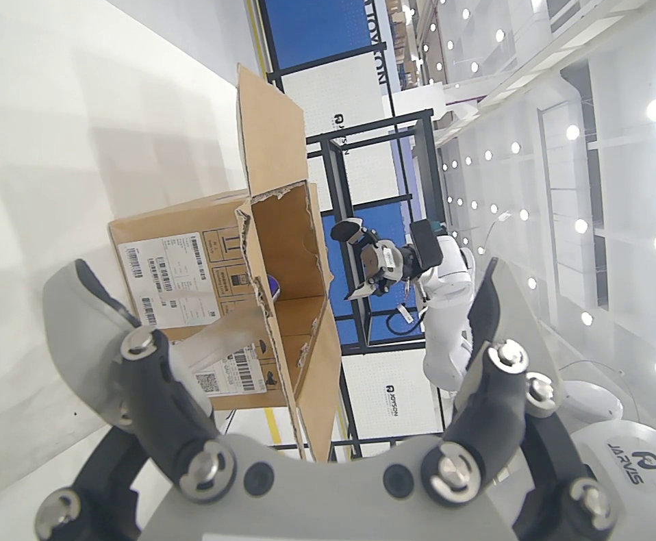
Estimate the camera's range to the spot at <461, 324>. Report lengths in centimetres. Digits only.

66

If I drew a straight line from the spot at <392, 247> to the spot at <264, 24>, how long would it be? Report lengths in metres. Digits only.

3.40

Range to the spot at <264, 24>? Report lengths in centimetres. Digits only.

294

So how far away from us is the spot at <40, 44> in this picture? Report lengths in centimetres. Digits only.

27

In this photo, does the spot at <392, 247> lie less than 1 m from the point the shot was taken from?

yes

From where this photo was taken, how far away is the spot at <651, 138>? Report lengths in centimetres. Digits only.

312

